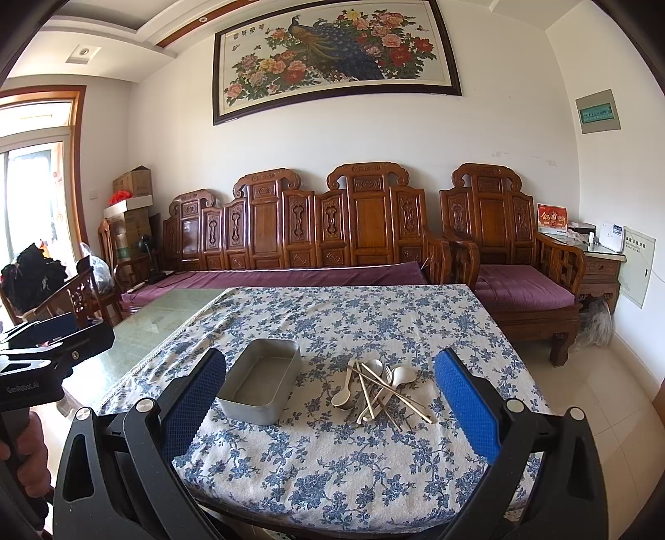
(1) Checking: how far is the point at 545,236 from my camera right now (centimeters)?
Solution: Roughly 117.2 centimeters.
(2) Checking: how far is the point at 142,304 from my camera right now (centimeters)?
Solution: Roughly 138.7 centimeters.
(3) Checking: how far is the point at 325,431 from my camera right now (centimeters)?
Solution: Roughly 38.1 centimeters.
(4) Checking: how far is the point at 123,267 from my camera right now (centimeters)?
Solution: Roughly 151.1 centimeters.
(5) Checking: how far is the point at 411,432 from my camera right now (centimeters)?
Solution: Roughly 35.7 centimeters.
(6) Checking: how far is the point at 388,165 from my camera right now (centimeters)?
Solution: Roughly 146.4 centimeters.
